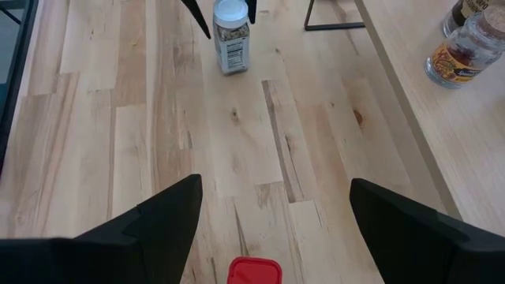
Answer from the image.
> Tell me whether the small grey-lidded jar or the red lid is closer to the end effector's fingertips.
red lid
